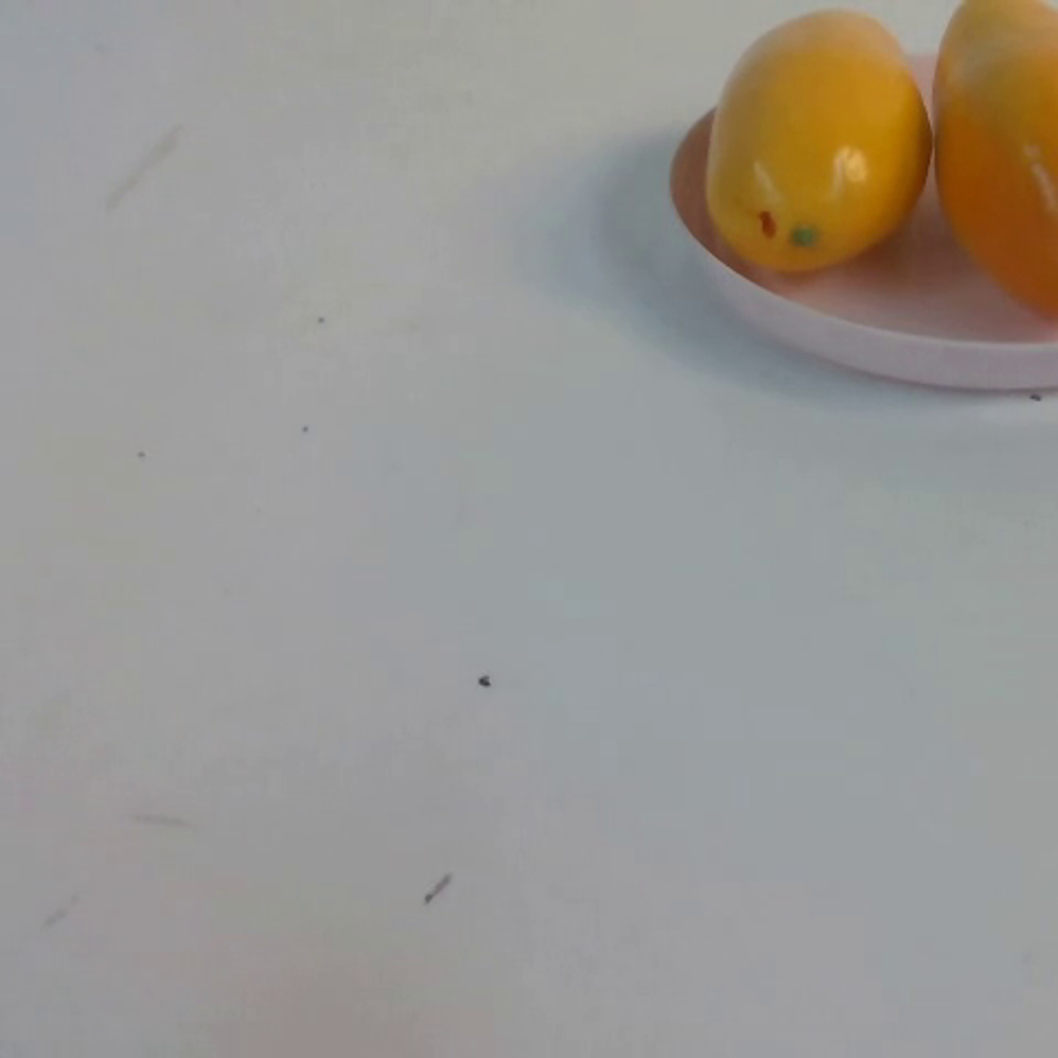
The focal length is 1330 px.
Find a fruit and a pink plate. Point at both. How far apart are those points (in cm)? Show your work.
Fruit: pixel (821, 133), depth ≈ 35.6 cm
Pink plate: pixel (909, 314), depth ≈ 38.4 cm
Offset across the image ≈ 5.2 cm
Depth offset = 38.4 - 35.6 = 2.8 cm
Total distance = √(offset across the image² + depth offset²) = √(5.2² + 2.8²) = 5.9 cm
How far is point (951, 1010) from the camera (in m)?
0.229
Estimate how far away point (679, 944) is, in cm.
23.9
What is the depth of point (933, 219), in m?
0.408
